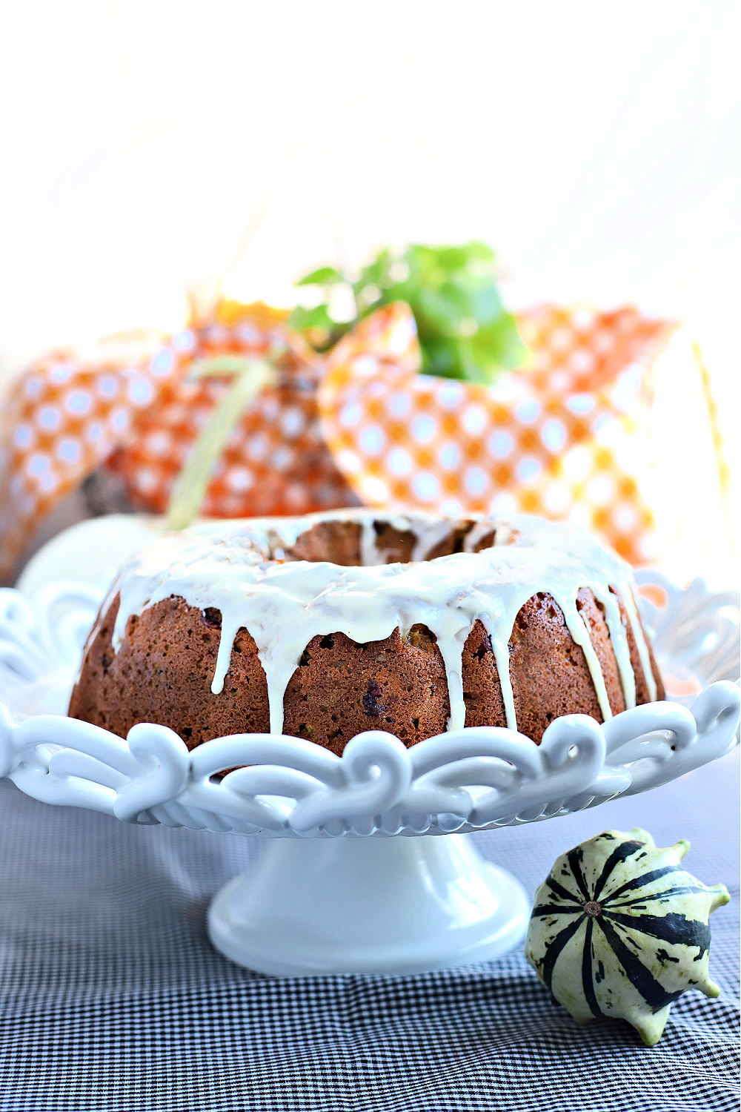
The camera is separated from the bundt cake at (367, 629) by 62.6cm.
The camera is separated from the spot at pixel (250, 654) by 64.6cm.
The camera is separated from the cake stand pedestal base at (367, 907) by 68.1cm.
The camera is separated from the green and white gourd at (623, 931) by 59.8cm.
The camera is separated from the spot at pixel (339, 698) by 63.3cm.
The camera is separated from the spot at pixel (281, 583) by 64.4cm.
